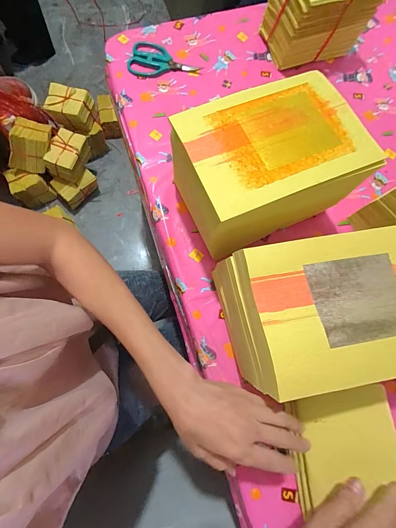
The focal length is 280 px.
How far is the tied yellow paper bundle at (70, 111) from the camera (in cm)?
120.7
